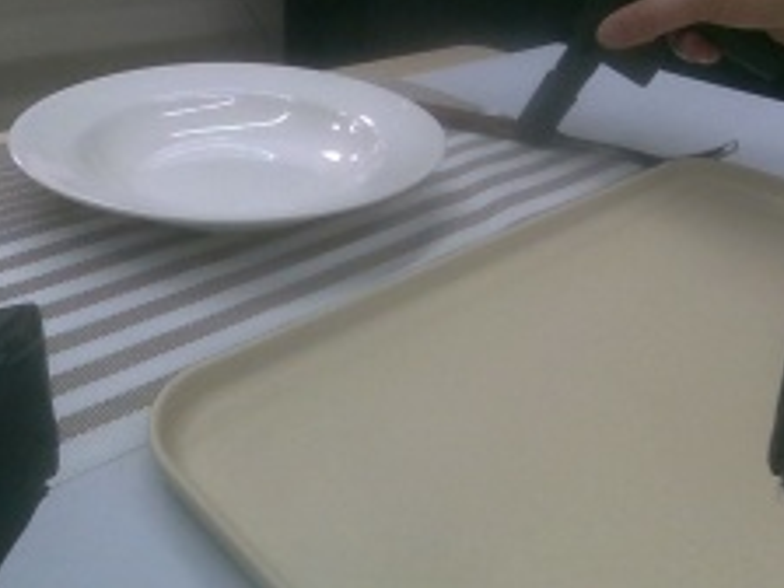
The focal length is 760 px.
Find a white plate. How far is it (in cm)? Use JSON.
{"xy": [215, 148], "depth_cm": 42.7}
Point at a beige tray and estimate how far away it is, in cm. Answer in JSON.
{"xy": [470, 460], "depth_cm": 23.4}
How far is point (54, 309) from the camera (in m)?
0.30
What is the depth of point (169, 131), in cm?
42.7
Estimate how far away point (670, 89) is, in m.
0.61
